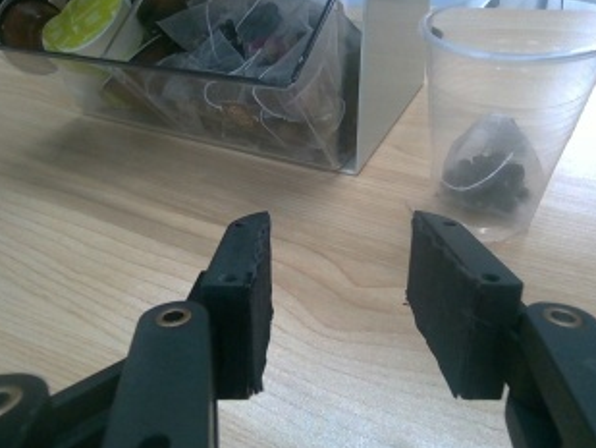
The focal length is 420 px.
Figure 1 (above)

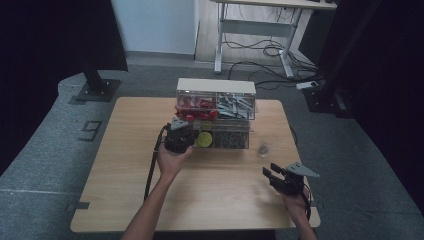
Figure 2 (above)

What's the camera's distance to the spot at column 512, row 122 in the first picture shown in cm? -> approximately 15.4 cm
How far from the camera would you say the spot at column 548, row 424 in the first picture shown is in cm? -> approximately 6.2 cm
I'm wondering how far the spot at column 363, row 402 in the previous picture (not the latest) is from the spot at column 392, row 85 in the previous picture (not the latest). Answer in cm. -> approximately 19.1 cm
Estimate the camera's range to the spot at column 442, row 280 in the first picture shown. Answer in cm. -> approximately 8.4 cm
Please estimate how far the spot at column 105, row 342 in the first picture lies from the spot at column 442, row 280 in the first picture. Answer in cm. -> approximately 16.1 cm
